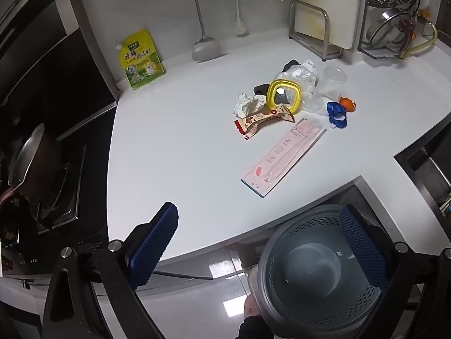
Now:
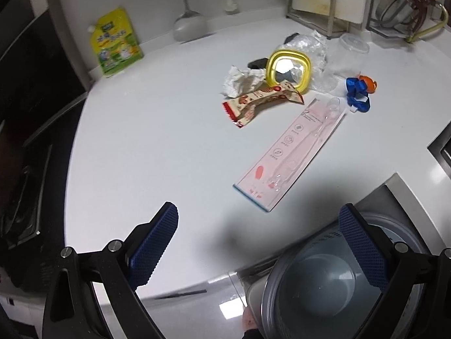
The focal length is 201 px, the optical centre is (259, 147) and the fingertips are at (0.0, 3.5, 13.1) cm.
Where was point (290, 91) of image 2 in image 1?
[283, 113]
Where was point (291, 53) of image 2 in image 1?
[286, 82]
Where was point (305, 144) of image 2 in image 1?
[291, 153]
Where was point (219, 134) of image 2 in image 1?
[229, 144]
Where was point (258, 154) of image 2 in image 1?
[258, 159]
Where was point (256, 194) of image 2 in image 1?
[256, 185]
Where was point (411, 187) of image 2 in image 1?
[373, 188]
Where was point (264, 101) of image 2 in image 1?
[265, 120]
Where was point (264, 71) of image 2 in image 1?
[265, 97]
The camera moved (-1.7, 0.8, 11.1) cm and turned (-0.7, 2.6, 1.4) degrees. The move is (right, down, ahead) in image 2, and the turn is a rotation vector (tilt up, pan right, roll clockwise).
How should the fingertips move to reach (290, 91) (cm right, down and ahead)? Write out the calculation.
Same point in image 1: (283, 113)
Lens distortion: too large to triangulate
Depth ≈ 28.8 cm
Right of the camera ≈ 4.6 cm
Down from the camera ≈ -8.4 cm
Offset = (right, down, depth) - fingertips = (4.6, -8.4, 28.8) - (0.0, 3.5, 13.1) = (4.6, -11.9, 15.7) cm
Is that point where the fingertips would close? no
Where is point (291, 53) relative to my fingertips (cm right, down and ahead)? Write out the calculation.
Same point in image 1: (286, 82)
Lens distortion: too large to triangulate
Depth ≈ 30.4 cm
Right of the camera ≈ 5.4 cm
Down from the camera ≈ -15.7 cm
Offset = (right, down, depth) - fingertips = (5.4, -15.7, 30.4) - (0.0, 3.5, 13.1) = (5.4, -19.2, 17.3) cm
Is that point where the fingertips would close? no
